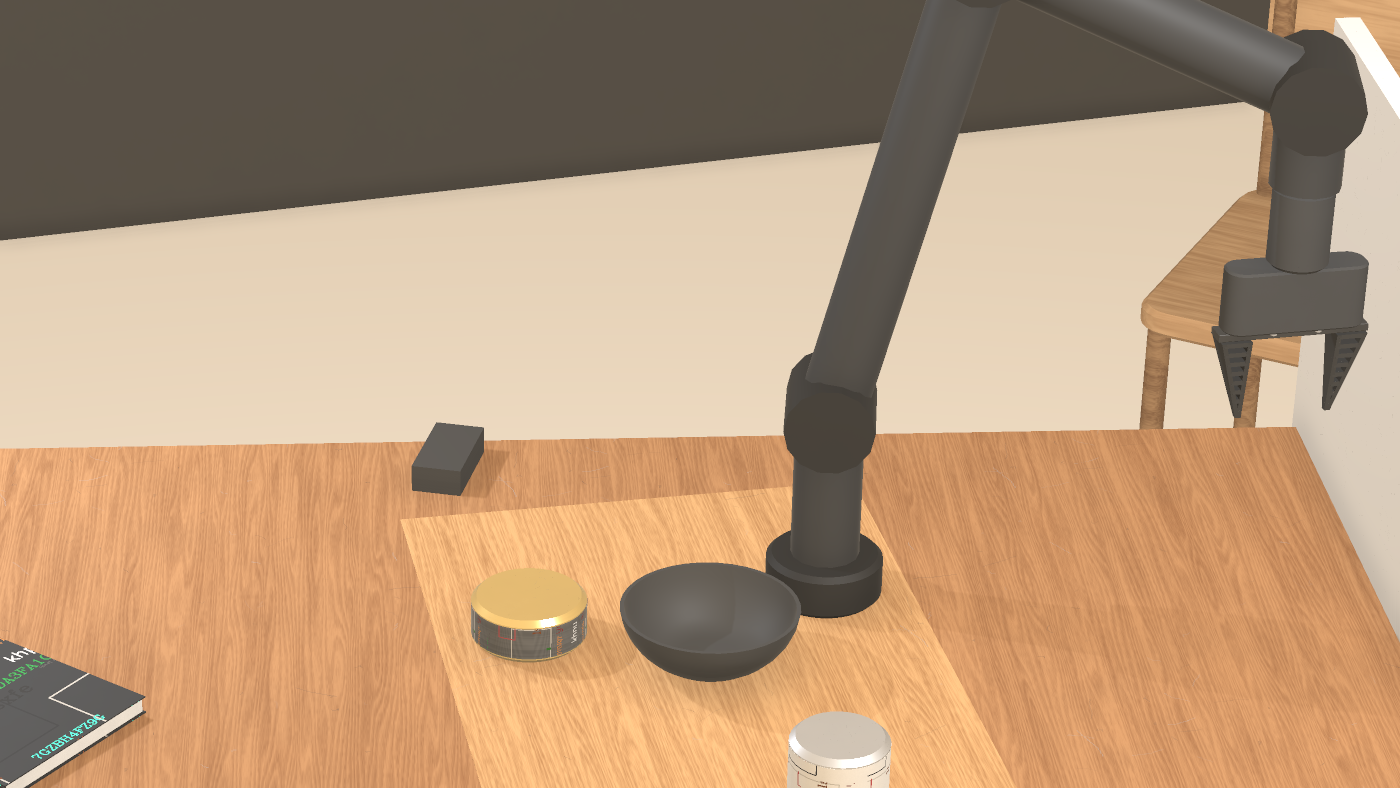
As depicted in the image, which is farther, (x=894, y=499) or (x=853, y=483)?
(x=894, y=499)

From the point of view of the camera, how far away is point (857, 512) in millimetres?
2760

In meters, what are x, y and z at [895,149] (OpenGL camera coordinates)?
(0.137, 0.172, -2.619)

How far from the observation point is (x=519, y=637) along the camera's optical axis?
2.690m

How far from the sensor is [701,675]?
265.4 cm

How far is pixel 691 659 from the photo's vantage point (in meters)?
2.639

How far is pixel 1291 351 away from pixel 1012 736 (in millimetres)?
1736

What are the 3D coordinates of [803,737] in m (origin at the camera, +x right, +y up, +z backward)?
(0.066, -0.220, -2.393)

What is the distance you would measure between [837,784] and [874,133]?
3635mm

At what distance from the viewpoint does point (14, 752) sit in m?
2.557

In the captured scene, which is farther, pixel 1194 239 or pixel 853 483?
pixel 1194 239

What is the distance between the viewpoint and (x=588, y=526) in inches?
113.68

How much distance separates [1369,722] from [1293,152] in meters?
0.411

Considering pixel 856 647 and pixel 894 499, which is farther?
pixel 894 499

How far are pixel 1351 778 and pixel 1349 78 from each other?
19.07 inches

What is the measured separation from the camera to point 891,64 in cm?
589.7

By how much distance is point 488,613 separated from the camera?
2.698m
